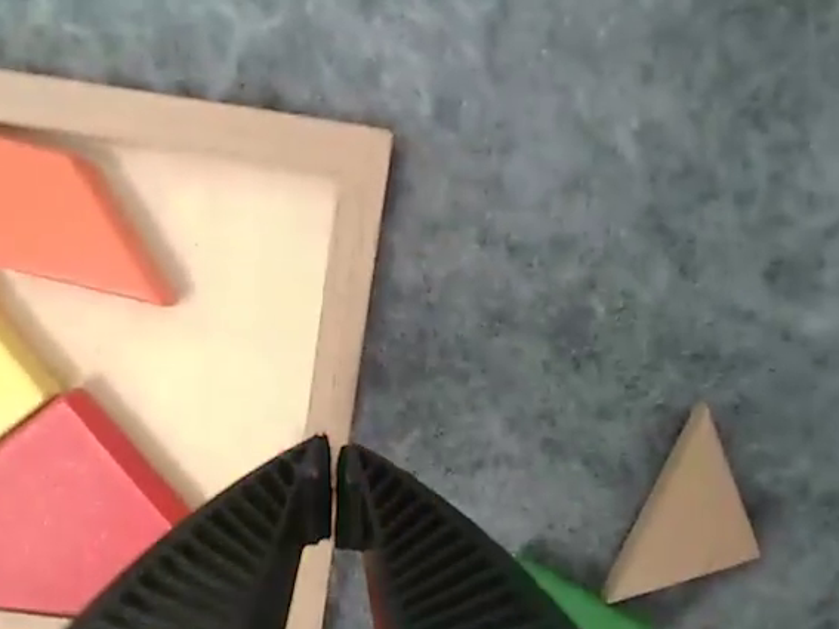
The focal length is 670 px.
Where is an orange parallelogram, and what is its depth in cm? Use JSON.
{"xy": [22, 204], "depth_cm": 13.5}
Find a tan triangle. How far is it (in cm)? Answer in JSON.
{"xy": [688, 515], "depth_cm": 14.6}
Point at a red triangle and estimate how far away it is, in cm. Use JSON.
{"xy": [37, 521], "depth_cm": 14.4}
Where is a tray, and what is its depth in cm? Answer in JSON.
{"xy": [363, 264], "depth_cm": 13.8}
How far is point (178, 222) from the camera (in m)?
0.144
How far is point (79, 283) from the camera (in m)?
0.137
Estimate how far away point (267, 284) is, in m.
0.145
